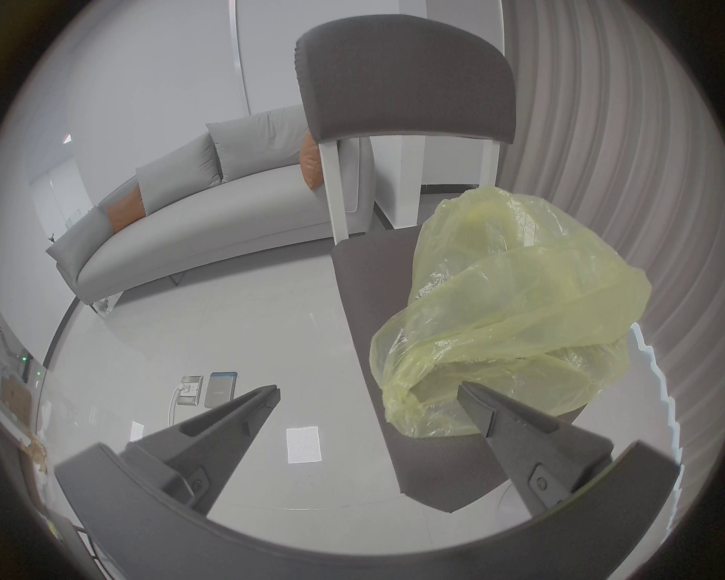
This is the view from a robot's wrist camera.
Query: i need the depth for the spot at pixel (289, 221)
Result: roughly 0.821 m
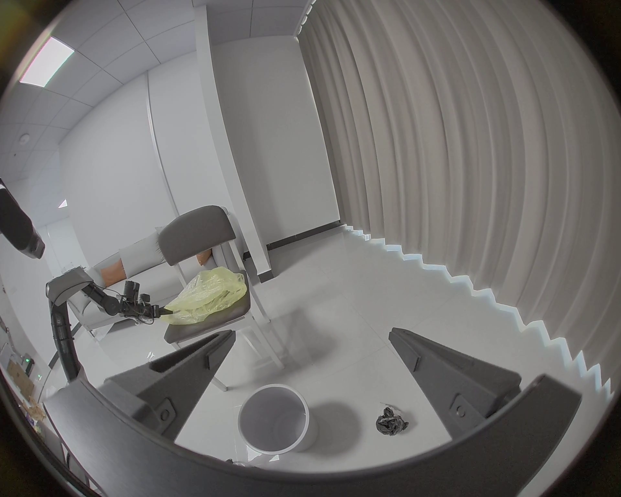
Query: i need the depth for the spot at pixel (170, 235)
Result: roughly 0.677 m
